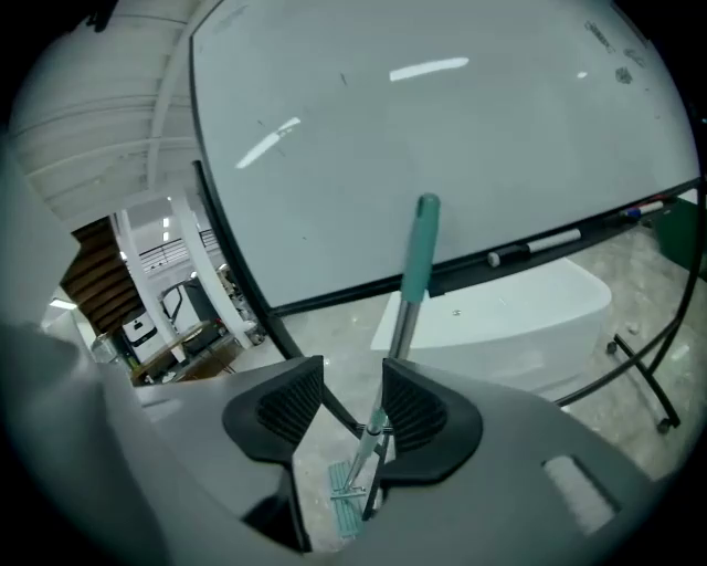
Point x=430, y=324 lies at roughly 0.44 metres from the camera.
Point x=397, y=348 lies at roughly 0.15 metres from the camera.
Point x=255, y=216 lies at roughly 0.21 metres from the camera.
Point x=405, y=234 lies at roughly 0.16 metres from the camera.
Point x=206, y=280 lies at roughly 1.85 metres from the camera.
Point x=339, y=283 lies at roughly 0.20 metres from the camera.
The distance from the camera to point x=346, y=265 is 0.19 metres.
